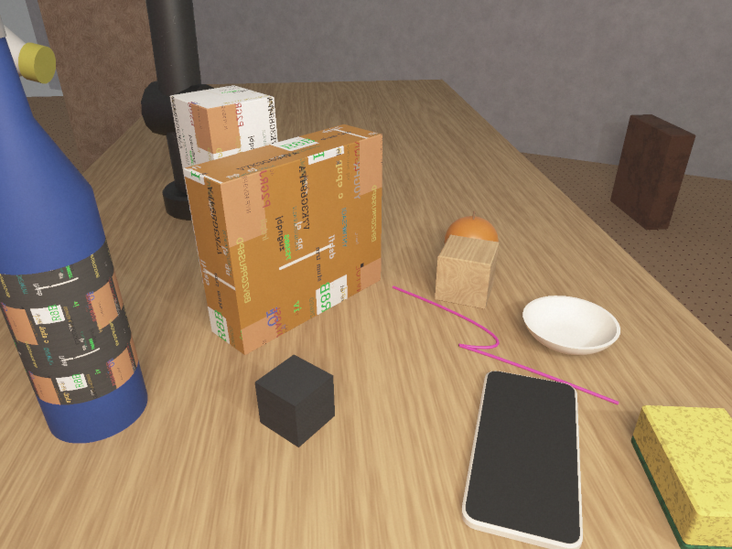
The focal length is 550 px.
Can you tell how far the spot at pixel column 367, row 343 is from the camera?
53.1 centimetres
Distance of the bowl at column 571, row 325 from the lens?
54.9 centimetres
Now determine: the spot at pixel column 584, row 383 or the sponge at column 689, row 470, which is farther from the camera?
the spot at pixel column 584, row 383
Which one's further back, the spot at pixel column 672, row 468 or the spot at pixel column 242, row 131?
the spot at pixel column 242, row 131
At what distance from the camera does the block at column 296, row 399 appear?
40.4 centimetres
